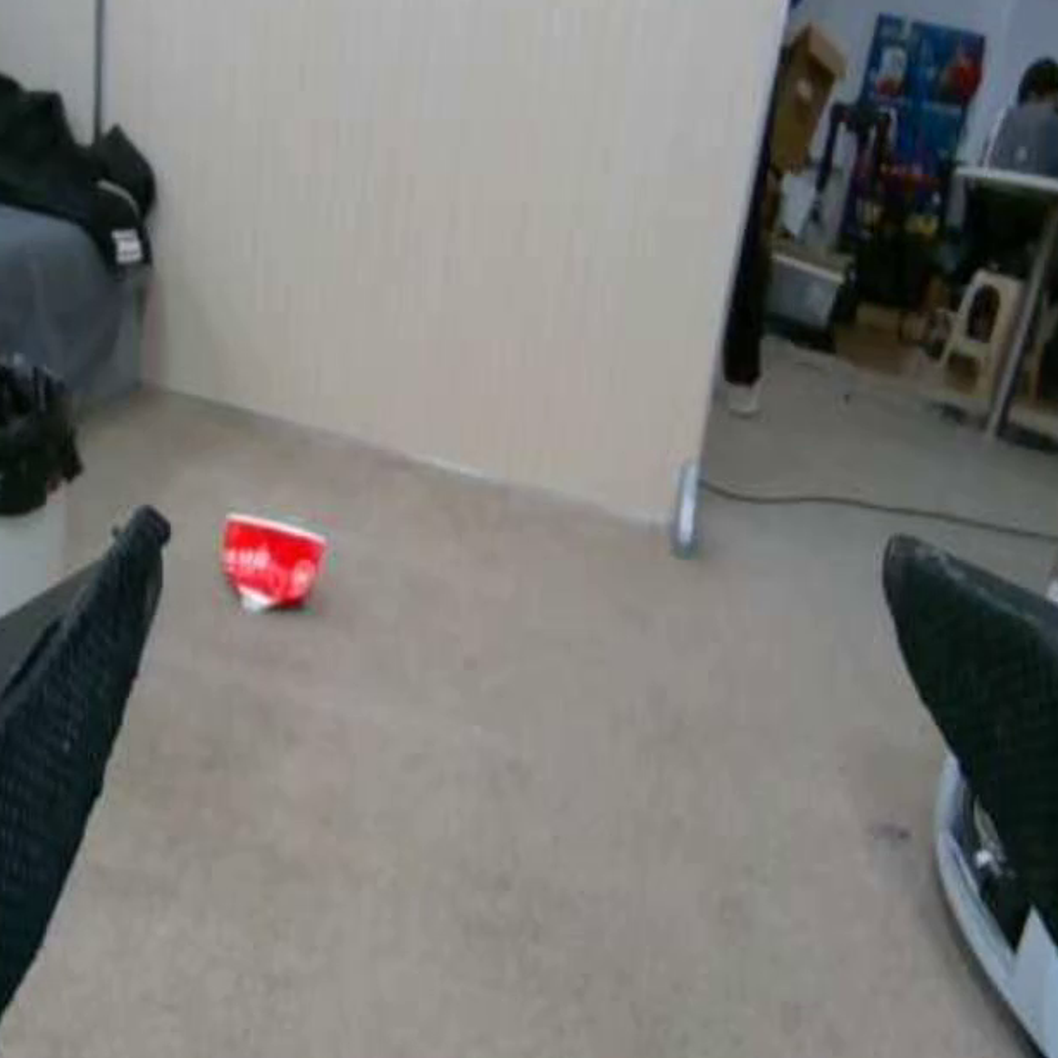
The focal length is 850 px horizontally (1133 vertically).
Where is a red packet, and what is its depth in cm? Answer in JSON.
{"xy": [273, 559], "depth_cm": 116.9}
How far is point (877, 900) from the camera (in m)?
0.91
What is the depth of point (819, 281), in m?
3.85
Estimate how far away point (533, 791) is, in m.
0.95
